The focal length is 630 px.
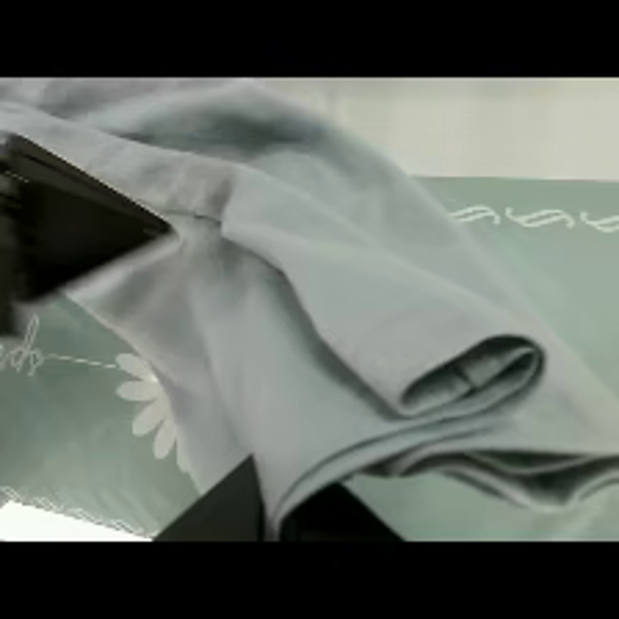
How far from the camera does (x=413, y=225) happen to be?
342mm

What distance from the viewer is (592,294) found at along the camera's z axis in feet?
1.057

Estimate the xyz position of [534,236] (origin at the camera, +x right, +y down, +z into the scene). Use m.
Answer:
(0.138, -0.056, 0.329)

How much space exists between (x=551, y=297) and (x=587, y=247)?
1.16 inches

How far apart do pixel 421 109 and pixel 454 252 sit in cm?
8.0

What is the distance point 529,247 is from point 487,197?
34 mm

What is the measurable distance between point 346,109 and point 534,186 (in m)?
0.111

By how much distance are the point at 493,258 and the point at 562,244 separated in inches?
1.32

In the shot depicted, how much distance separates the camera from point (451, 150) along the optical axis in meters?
0.339

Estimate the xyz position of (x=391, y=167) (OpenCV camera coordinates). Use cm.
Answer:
(6.8, -9.8, 35.0)

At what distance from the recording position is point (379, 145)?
35.4cm

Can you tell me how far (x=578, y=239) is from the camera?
321 mm

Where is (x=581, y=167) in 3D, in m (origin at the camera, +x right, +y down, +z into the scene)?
(0.156, -0.088, 0.316)

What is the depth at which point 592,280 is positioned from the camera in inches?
12.64

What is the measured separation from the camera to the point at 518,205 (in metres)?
0.330

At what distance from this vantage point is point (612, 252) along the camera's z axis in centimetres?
31.6

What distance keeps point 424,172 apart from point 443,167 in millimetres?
10

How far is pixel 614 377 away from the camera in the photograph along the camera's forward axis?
32.1 cm
